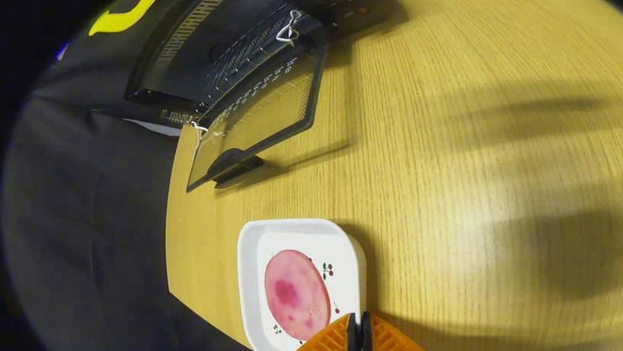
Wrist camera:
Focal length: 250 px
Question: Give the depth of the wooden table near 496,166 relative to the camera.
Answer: The camera is 0.111 m from the wooden table near 496,166.

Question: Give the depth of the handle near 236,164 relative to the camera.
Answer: The camera is 0.214 m from the handle near 236,164.

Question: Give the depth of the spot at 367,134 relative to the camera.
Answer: The camera is 0.179 m from the spot at 367,134.

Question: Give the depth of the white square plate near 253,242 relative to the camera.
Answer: The camera is 0.222 m from the white square plate near 253,242.

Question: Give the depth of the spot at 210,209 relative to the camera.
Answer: The camera is 0.347 m from the spot at 210,209.

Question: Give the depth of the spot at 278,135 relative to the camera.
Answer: The camera is 0.175 m from the spot at 278,135.

